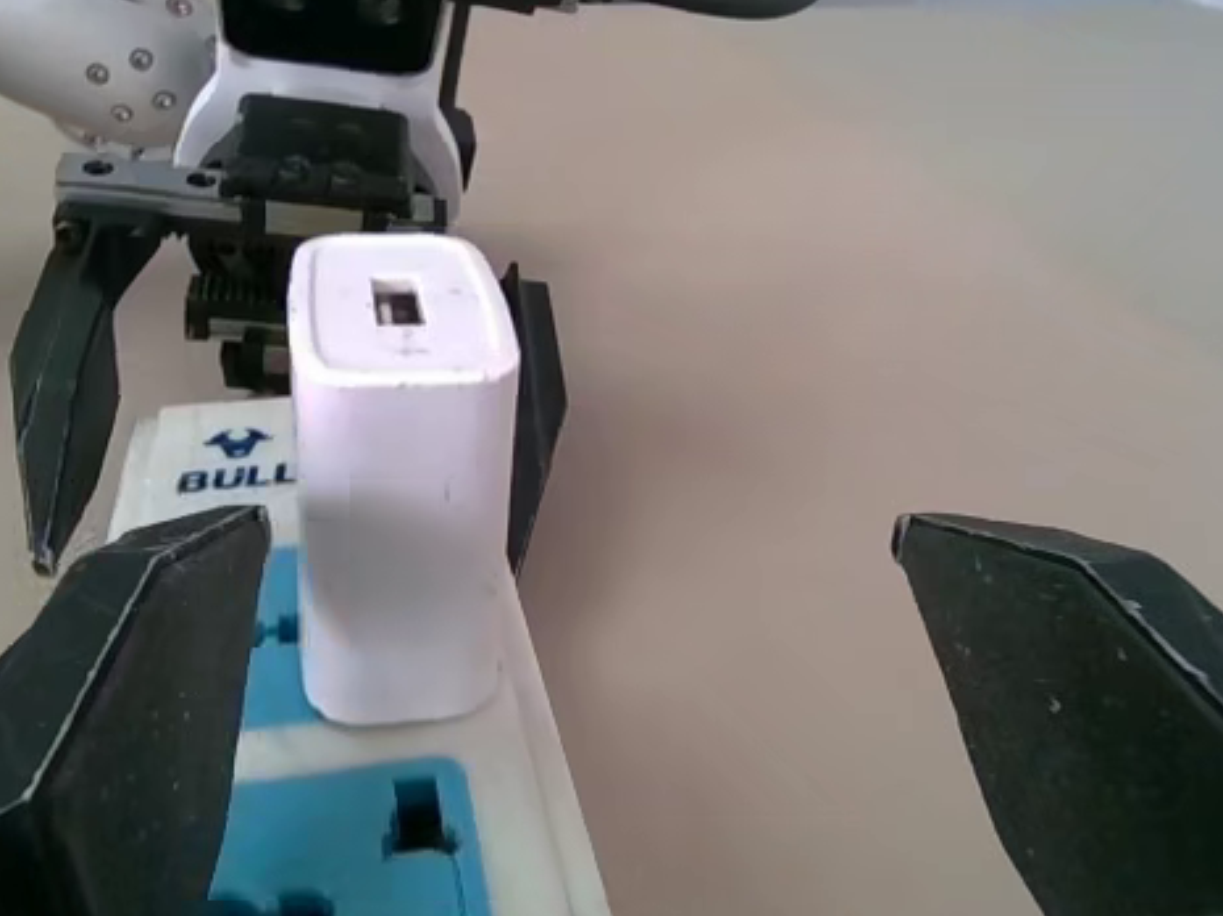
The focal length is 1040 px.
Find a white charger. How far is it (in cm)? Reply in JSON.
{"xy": [403, 343], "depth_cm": 12.4}
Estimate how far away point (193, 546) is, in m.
0.084
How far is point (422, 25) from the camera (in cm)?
19.9
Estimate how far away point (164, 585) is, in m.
0.075
